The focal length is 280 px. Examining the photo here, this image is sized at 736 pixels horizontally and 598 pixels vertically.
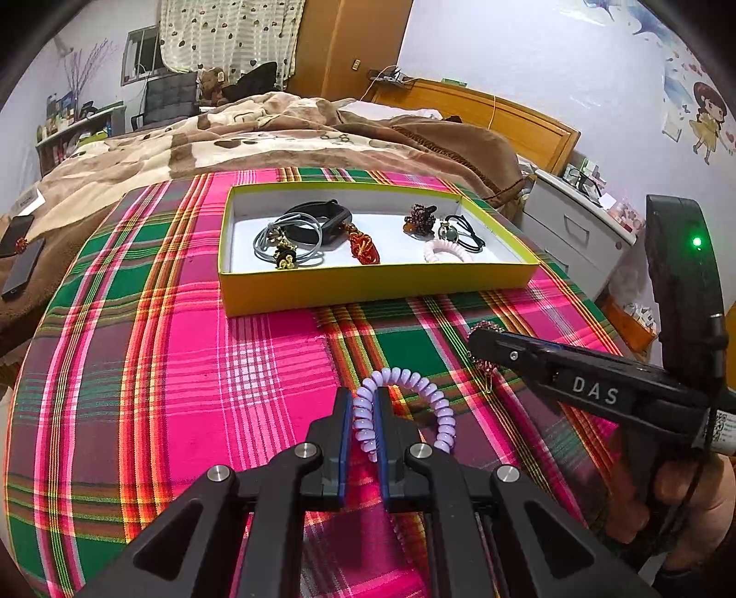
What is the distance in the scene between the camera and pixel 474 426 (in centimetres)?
14.6

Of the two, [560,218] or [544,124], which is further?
[544,124]

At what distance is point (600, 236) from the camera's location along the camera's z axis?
619 mm

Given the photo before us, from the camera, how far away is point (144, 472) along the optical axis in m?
0.089

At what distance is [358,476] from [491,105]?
64.62 inches

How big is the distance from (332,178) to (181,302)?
0.293 metres

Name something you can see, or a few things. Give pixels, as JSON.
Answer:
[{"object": "lilac coil tie", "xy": [405, 405]}]

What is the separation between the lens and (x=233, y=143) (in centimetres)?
61.0

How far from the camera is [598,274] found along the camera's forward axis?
0.663 m

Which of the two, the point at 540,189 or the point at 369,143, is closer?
the point at 540,189

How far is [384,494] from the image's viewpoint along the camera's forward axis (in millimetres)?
69

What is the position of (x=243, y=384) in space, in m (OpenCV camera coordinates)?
(-0.064, 0.033, 0.137)

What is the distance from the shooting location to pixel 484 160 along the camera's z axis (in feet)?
2.530

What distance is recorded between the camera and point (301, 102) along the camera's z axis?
3.412 feet

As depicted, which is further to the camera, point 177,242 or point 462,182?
point 462,182

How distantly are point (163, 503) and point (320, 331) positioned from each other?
0.440 ft

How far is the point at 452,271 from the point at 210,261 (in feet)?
0.620

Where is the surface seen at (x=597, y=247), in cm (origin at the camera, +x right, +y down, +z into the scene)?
(72.8, -23.1, 64.0)
